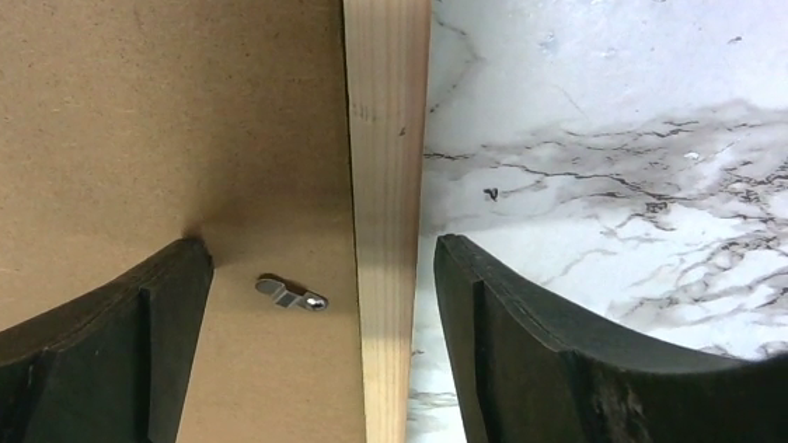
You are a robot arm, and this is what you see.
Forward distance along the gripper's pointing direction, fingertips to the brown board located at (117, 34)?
About 1.3 cm
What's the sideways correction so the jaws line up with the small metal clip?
1.0 cm left
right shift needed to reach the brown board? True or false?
False
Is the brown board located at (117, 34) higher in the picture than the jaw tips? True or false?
True
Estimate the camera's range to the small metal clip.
About 16.0 cm
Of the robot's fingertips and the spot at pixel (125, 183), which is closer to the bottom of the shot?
The robot's fingertips
